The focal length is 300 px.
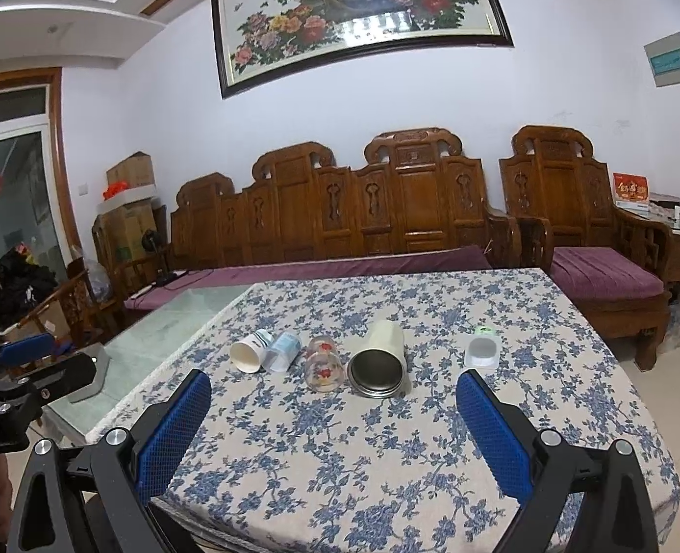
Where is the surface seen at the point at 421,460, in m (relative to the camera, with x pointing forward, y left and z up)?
(0.319, -0.104, -0.230)

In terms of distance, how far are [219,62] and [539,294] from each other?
2.195 m

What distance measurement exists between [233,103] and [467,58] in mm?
1461

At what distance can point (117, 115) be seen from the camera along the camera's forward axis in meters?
1.923

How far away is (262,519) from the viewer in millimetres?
259

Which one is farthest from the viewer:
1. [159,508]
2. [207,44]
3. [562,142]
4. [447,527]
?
[207,44]

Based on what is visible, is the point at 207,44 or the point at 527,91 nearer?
the point at 527,91

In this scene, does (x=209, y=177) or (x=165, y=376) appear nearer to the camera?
(x=165, y=376)

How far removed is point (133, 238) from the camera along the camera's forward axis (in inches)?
69.87

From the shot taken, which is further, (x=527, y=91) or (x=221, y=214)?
(x=221, y=214)

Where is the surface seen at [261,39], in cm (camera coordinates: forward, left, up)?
(144.3, 48.6, 151.8)

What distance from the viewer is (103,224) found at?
165.2 cm

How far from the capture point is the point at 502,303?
65.9 cm

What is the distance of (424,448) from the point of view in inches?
13.29

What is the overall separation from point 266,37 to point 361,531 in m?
2.210

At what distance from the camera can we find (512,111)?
4.102ft

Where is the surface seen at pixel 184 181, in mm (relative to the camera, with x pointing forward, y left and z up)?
(1964, 1156, 722)

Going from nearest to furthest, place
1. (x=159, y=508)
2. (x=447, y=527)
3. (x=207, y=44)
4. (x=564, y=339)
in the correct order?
(x=447, y=527) < (x=159, y=508) < (x=564, y=339) < (x=207, y=44)

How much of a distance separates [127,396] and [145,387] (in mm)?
50

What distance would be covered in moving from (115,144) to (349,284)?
259.9 centimetres

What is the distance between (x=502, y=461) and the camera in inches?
2.72

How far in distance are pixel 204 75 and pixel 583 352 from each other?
2.423 m

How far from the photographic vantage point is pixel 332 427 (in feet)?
1.324
